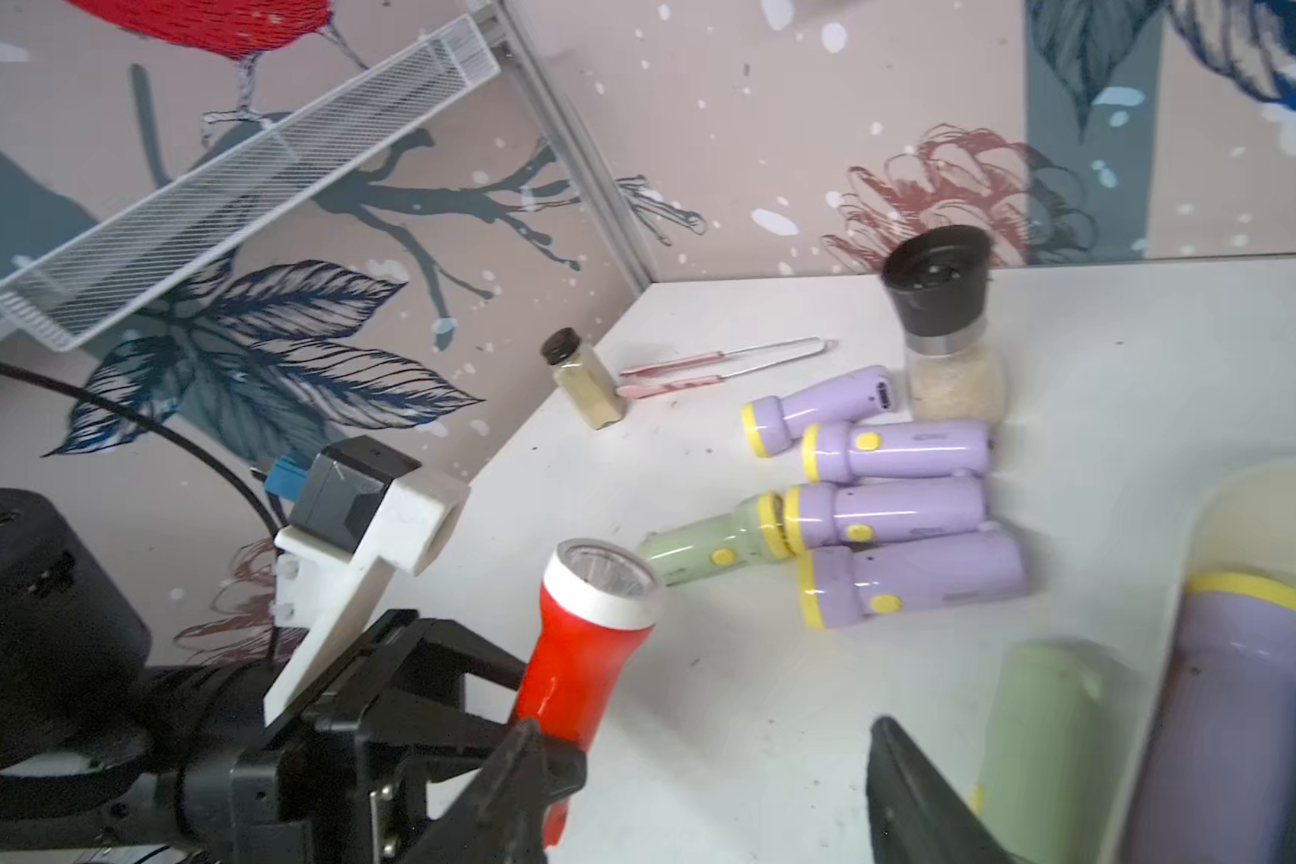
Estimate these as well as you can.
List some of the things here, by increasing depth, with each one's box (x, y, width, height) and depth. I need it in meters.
- purple flashlight: [798, 523, 230, 107], 0.296 m
- spice jar: [881, 226, 125, 198], 0.312 m
- purple flashlight: [783, 475, 204, 79], 0.336 m
- purple flashlight: [802, 420, 190, 64], 0.365 m
- purple flashlight: [742, 366, 151, 91], 0.417 m
- spice jar: [541, 328, 85, 102], 0.540 m

